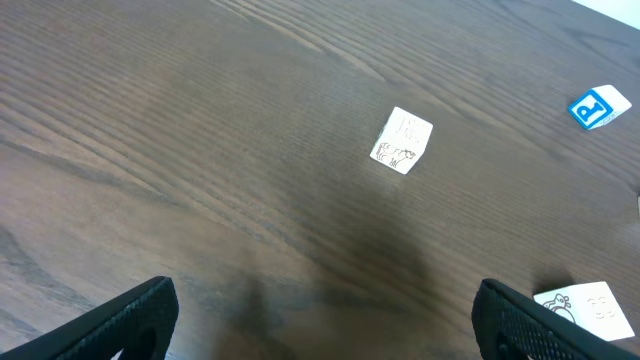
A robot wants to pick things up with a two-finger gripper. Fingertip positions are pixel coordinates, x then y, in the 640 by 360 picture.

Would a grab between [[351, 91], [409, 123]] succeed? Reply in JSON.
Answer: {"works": false, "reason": "misses"}

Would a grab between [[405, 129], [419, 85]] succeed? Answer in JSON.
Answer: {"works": false, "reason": "misses"}

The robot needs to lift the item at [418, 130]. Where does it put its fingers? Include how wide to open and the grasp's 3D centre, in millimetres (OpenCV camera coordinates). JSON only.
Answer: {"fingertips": [[362, 132], [426, 166]], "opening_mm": 53, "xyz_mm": [53, -23, 240]}

